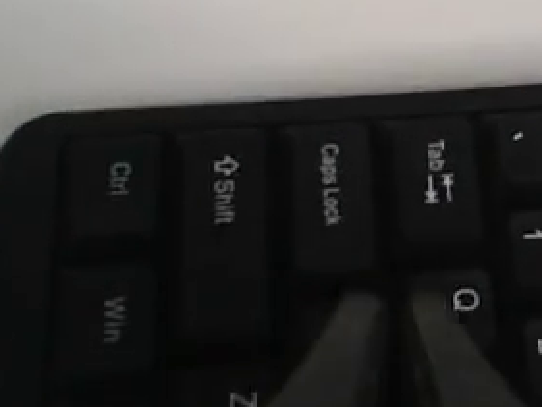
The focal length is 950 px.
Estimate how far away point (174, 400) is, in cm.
15.6
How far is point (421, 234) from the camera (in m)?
0.167
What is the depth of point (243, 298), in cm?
16.1
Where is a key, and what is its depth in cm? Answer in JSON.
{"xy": [108, 170], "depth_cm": 17.1}
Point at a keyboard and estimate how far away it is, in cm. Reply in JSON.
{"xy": [164, 253], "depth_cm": 16.6}
